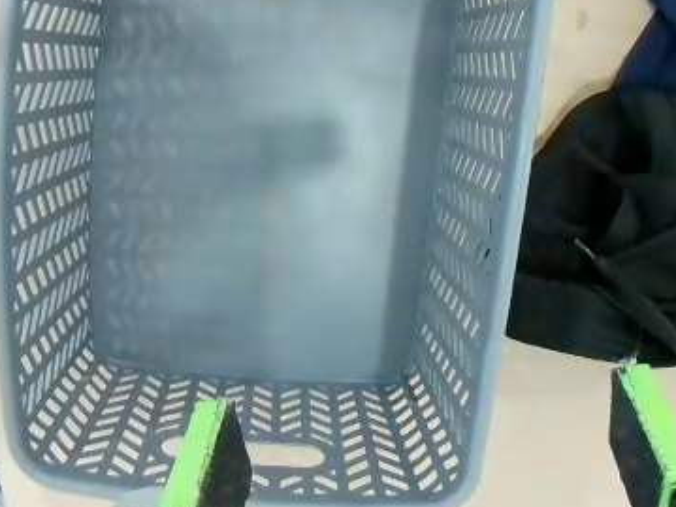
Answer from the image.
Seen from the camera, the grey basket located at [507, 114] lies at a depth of 28 cm.
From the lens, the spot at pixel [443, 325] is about 36 cm away.
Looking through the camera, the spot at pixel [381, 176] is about 39 cm away.
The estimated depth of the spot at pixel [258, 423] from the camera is 37 cm.
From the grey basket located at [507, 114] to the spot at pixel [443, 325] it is 13 cm.
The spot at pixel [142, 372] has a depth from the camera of 41 cm.
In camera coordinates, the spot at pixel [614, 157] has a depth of 37 cm.
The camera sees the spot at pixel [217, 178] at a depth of 39 cm.
